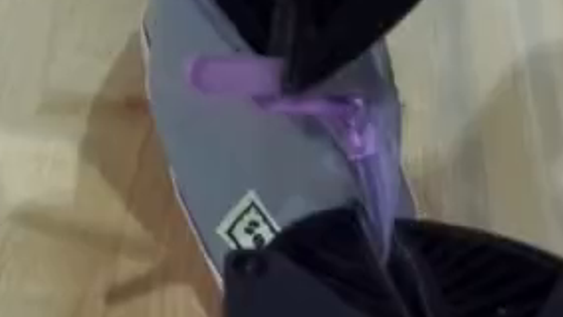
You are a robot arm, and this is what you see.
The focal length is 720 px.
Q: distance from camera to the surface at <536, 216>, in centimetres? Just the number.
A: 34.4
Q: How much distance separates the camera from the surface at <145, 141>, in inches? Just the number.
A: 12.1
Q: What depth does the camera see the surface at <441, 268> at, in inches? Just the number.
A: 6.8
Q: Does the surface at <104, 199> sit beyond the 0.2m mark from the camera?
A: Yes.
